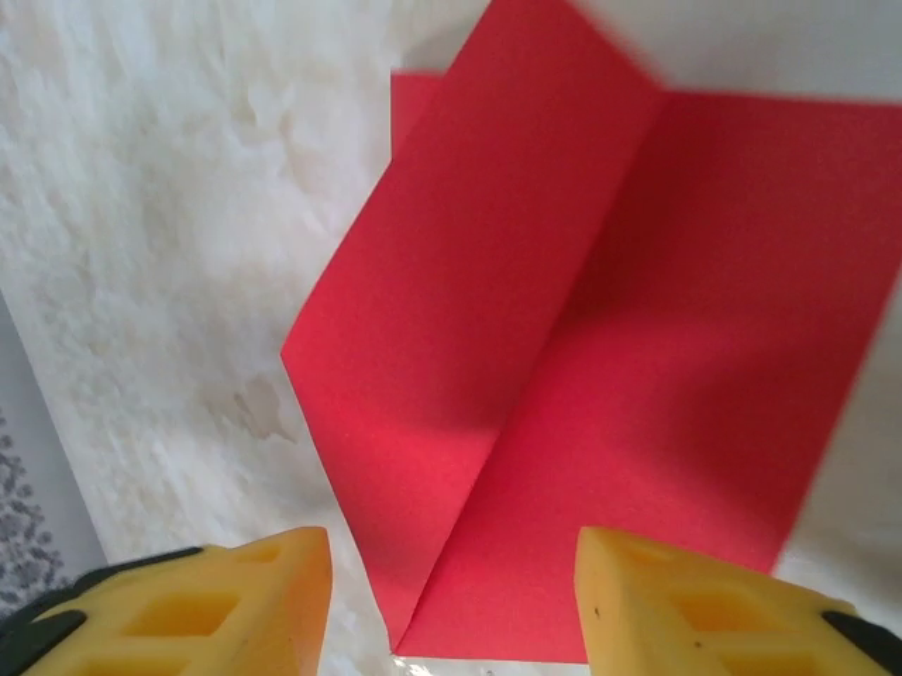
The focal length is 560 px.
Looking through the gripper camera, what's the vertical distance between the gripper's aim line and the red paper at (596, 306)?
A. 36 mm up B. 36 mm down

A

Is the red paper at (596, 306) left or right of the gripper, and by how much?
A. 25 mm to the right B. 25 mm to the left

A

